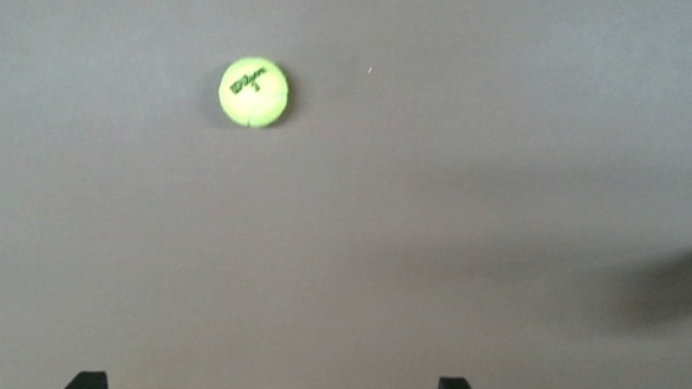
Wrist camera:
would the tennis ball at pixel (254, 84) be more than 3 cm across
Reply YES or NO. YES
